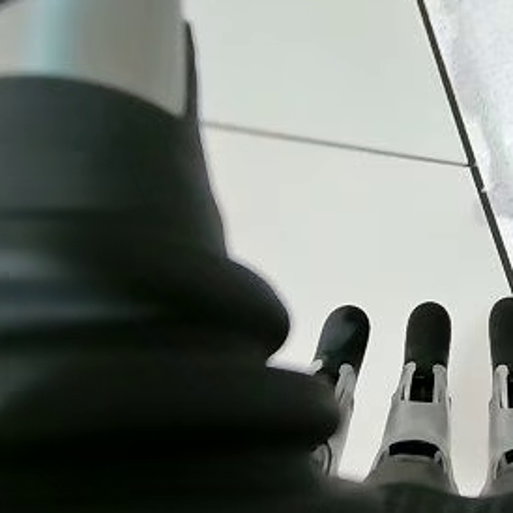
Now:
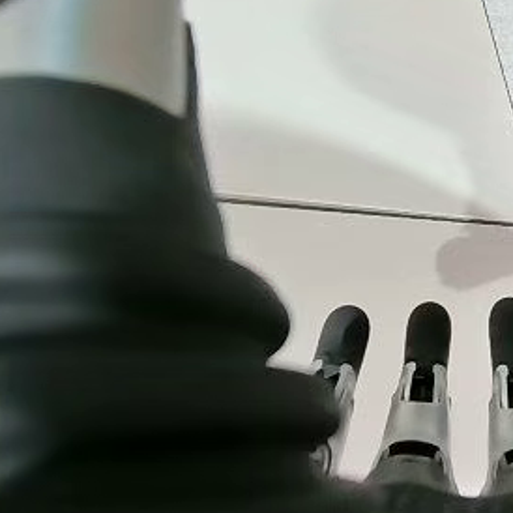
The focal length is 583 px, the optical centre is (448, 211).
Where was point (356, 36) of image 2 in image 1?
out of view
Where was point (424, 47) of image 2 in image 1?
out of view
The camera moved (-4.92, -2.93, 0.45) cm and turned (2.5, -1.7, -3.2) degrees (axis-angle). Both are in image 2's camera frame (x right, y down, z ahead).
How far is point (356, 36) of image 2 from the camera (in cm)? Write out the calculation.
Same point in image 1: out of view, so can't triangulate
Estimated depth: about 30.4 cm
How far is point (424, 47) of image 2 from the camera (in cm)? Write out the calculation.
Same point in image 1: out of view, so can't triangulate
Estimated depth: about 38.3 cm
